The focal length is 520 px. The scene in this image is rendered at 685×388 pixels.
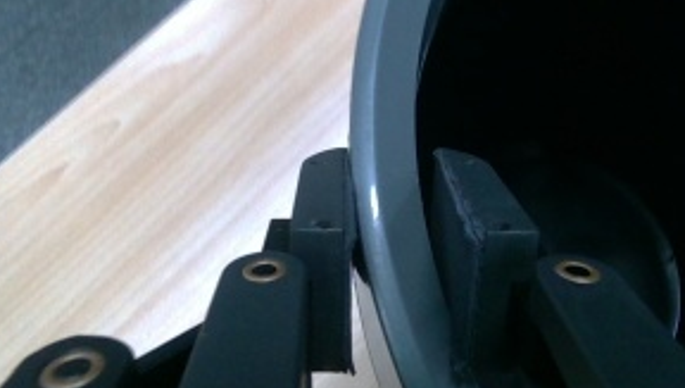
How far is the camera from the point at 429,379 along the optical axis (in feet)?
0.265

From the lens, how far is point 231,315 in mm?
65

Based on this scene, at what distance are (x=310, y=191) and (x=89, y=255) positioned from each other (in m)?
0.352

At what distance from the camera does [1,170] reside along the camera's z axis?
40.9 centimetres

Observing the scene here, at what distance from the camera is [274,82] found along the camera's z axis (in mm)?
416

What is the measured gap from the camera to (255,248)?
380 mm

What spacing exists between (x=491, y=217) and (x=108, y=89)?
414 mm

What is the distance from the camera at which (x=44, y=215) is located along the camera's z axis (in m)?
0.397

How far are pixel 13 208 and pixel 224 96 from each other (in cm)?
18.2

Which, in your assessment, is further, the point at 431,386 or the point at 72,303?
the point at 72,303

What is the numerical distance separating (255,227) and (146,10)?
981 millimetres

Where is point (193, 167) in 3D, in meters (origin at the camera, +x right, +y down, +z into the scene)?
(-0.114, -0.020, 0.401)

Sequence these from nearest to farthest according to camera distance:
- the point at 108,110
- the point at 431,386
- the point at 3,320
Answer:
the point at 431,386 → the point at 3,320 → the point at 108,110

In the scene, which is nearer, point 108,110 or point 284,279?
point 284,279

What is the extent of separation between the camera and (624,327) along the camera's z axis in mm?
61

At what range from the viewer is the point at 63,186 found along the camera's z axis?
402mm

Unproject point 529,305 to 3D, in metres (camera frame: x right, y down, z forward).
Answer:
(0.027, 0.016, 0.073)

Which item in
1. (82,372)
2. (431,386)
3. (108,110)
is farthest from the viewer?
(108,110)

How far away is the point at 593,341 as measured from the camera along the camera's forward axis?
0.059 m

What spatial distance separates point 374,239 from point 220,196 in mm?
319

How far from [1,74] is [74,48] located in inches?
6.62

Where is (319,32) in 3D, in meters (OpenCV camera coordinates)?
(-0.018, -0.133, 0.427)

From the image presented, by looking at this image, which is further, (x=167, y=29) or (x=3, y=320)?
(x=167, y=29)
